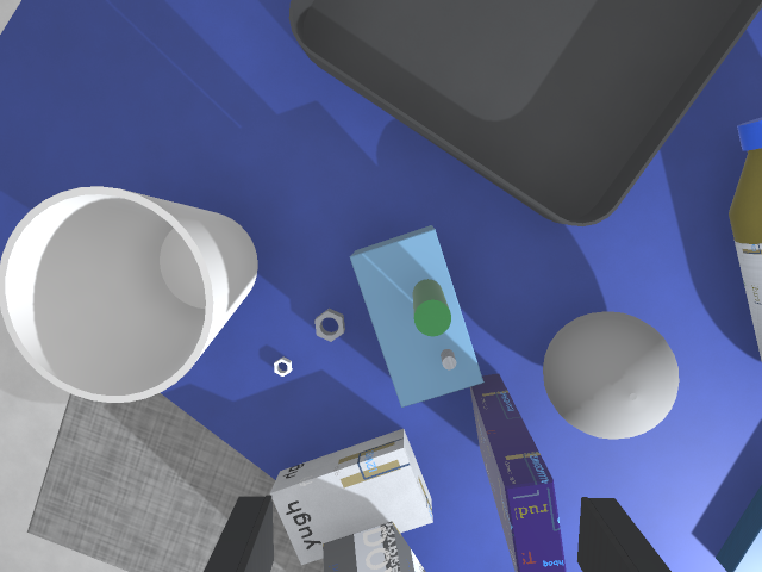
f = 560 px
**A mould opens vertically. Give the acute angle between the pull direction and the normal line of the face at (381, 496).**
0°

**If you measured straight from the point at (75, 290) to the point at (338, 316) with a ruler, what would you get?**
0.13 m

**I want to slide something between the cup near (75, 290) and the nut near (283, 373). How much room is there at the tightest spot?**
0.04 m

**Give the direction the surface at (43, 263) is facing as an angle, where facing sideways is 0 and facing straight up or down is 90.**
7°

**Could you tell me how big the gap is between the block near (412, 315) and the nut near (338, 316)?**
0.02 m

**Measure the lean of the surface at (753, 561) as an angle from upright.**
90°

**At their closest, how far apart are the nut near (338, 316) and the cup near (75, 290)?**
0.04 m

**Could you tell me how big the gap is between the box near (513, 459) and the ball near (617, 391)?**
0.02 m

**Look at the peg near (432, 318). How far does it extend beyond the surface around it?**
0.06 m

